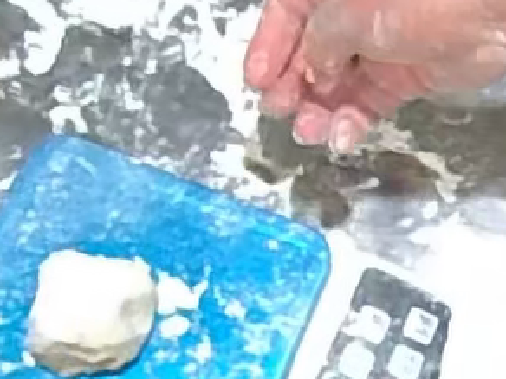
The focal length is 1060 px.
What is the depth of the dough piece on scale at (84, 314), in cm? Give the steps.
Edges: (28, 314), (156, 314)
Physical size ≈ 5.3 cm
Size in the image = 156 - 28 = 128 px
Depth = focal length · physical size / size in the image = 1060 · 5.3 / 128 = 43.9 cm
